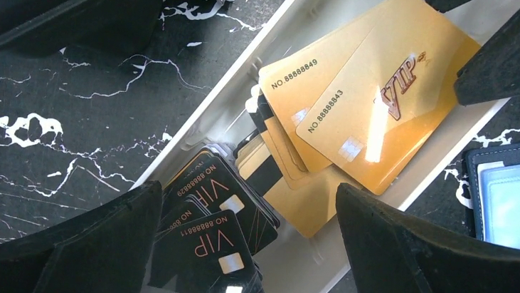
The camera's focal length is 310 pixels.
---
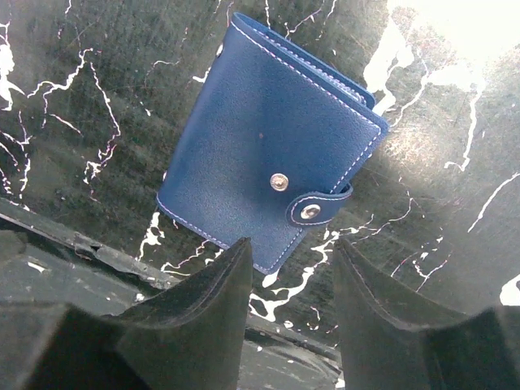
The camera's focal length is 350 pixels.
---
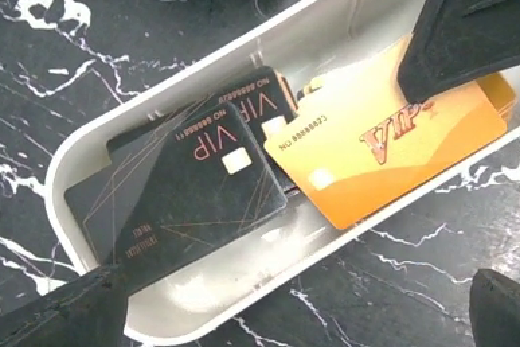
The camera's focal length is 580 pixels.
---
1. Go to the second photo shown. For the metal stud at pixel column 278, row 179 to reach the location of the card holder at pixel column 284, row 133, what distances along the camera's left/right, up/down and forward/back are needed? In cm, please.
0 centimetres to the right, 2 centimetres up, 1 centimetre back
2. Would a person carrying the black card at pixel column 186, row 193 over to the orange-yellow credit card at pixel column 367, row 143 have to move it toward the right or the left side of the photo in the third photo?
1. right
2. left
1
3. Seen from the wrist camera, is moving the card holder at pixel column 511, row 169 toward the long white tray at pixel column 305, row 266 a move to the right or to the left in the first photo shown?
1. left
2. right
1
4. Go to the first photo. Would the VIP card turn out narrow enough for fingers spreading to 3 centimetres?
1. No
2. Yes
1
